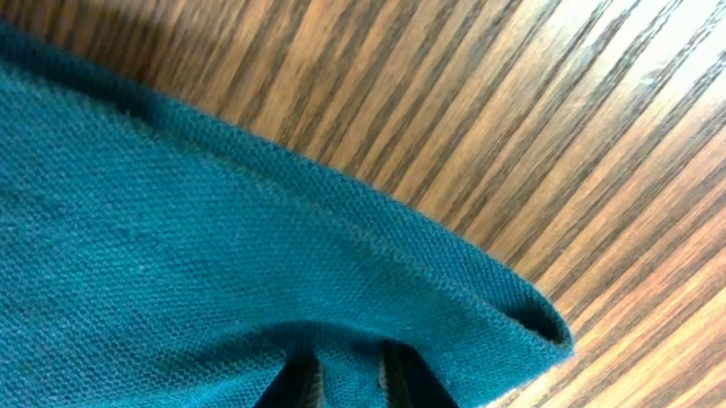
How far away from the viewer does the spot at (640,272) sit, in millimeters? 93
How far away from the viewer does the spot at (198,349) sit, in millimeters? 92
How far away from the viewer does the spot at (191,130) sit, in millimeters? 71
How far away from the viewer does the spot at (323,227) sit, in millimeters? 78
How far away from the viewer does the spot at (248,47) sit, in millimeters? 67
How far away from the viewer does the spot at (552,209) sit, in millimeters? 84
